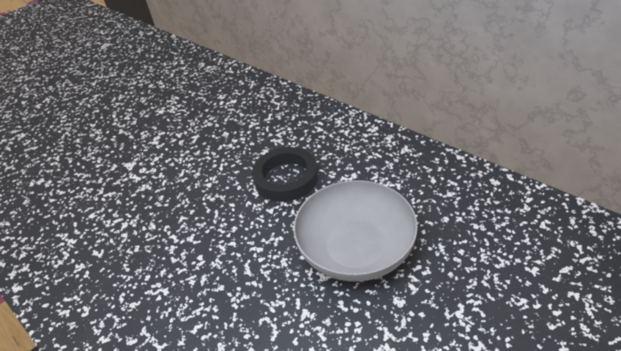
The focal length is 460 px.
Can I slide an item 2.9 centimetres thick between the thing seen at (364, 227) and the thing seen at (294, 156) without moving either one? yes
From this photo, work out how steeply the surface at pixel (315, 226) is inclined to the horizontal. roughly 32°
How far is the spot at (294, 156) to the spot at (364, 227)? roughly 19.0 centimetres
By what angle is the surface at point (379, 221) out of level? roughly 24°
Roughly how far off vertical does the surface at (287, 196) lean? roughly 0°
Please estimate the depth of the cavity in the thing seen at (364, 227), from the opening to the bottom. roughly 4.4 centimetres
